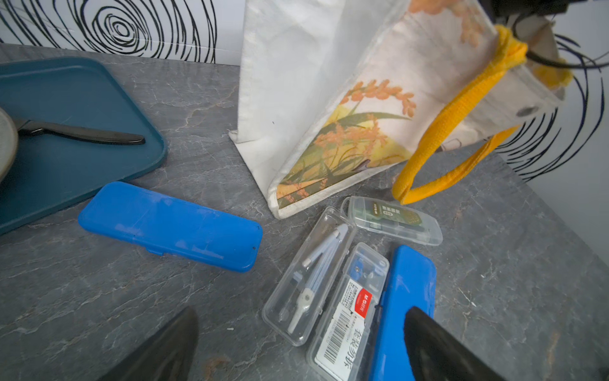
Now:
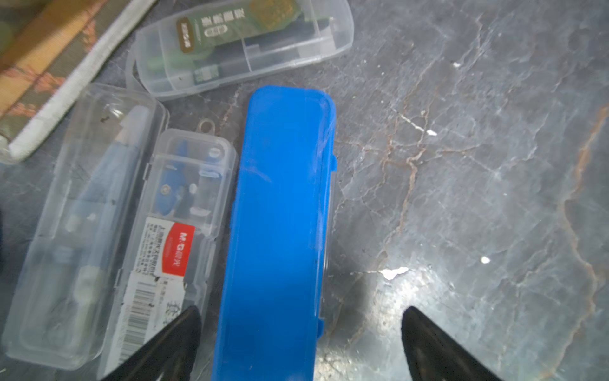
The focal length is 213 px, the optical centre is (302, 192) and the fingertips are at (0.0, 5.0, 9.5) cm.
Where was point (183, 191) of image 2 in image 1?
[366, 274]
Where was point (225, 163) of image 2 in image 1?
[386, 270]
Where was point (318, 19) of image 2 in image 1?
[427, 228]
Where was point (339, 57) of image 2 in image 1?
[430, 246]
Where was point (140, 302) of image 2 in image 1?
[341, 321]
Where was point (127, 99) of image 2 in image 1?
[340, 219]
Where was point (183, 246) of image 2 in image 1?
[366, 302]
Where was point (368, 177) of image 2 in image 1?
[444, 312]
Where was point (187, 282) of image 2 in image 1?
[365, 322]
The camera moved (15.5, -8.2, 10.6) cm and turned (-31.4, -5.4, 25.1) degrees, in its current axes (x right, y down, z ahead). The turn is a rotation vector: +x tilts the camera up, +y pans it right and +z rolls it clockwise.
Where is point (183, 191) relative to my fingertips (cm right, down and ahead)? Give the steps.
Same point in image 1: (366, 274)
Lens distortion: small
Without the rotation = (366, 274) rotated by (31.4, 5.4, -25.1) degrees = (391, 117)
Shift in x = 391 - 183 = 208 px
Pixels from centre = 391 - 302 = 89 px
Depth = (focal length * move right - pixels from centre * move ahead) / shift = (213 * 15.5 - 89 * 10.6) / 208 = (3301.5 - 943.4) / 208 = 2358.1 / 208 = 11.3 cm
Right of the camera = (x - centre x) * depth / focal length = (183 - 302) * 11.3 / 213 = -6.3 cm
Down from the camera = (y - centre y) * depth / focal length = (191 - 192) * 11.3 / 213 = -0.1 cm
From the fingertips = (right, down, depth) - fingertips = (-6.3, -0.1, 11.3) - (0.0, 5.0, 9.5) = (-6.3, -5.1, 1.8) cm
If I closed now, would that point be between the fingertips? no
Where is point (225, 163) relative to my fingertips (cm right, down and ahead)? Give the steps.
Same point in image 1: (386, 270)
Lens distortion: small
Without the rotation = (386, 270) rotated by (31.4, 5.4, -25.1) degrees = (411, 104)
Shift in x = 411 - 225 = 186 px
Pixels from centre = 411 - 302 = 109 px
Depth = (focal length * move right - pixels from centre * move ahead) / shift = (213 * 15.5 - 109 * 10.6) / 186 = (3301.5 - 1155.4) / 186 = 2146.1 / 186 = 11.5 cm
Right of the camera = (x - centre x) * depth / focal length = (225 - 302) * 11.5 / 213 = -4.2 cm
Down from the camera = (y - centre y) * depth / focal length = (163 - 192) * 11.5 / 213 = -1.6 cm
From the fingertips = (right, down, depth) - fingertips = (-4.2, -1.6, 11.5) - (0.0, 5.0, 9.5) = (-4.2, -6.6, 2.0) cm
If I closed now, would that point be between the fingertips? no
